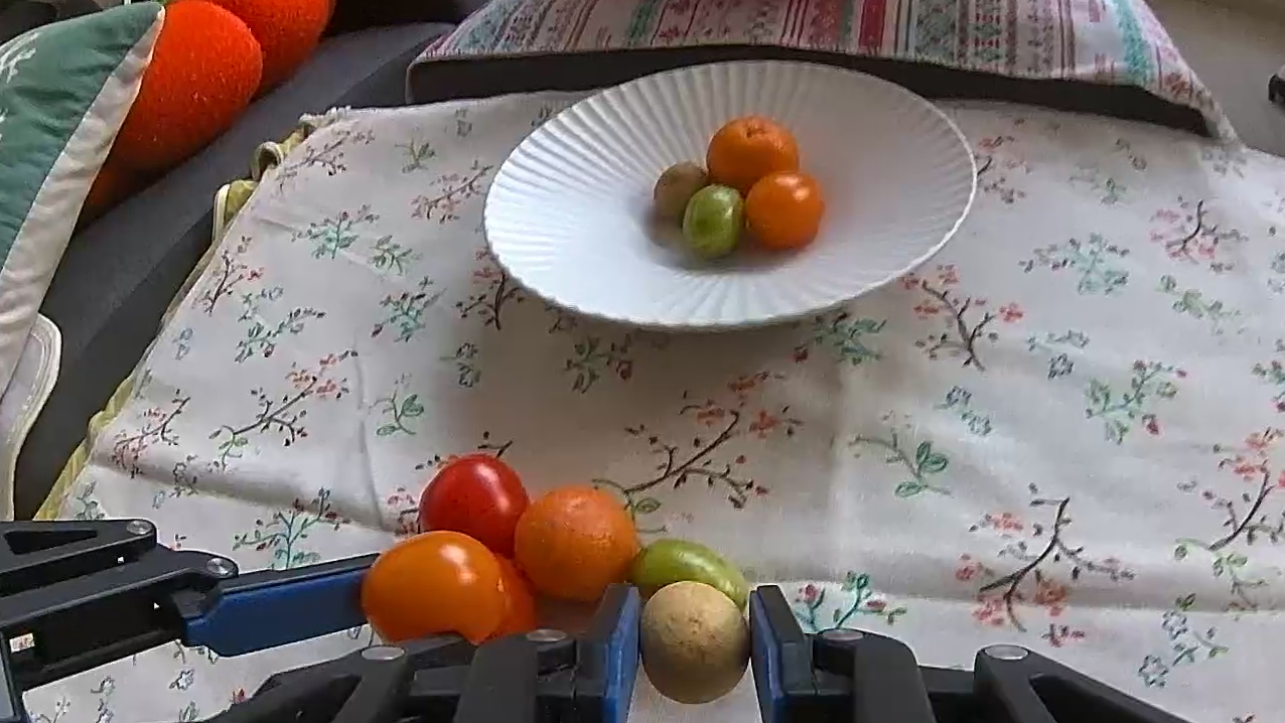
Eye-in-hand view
Along the camera's viewing axis, the tan round fruit at (696, 633) is 13.3 centimeters out.
Along the camera's viewing axis, the orange tomato at (786, 206) is 30.4 centimeters out.
Along the camera's viewing axis, the white plate at (573, 229) is 31.9 centimeters out.
Along the camera's viewing axis, the green fruit at (668, 561) is 20.8 centimeters out.
A grasp on the orange tomato at (786, 206) requires a jaw opening of about 3.4 centimeters.
A straight line from the tan round fruit at (696, 633) to the white plate at (573, 229) would be 23.1 centimeters long.
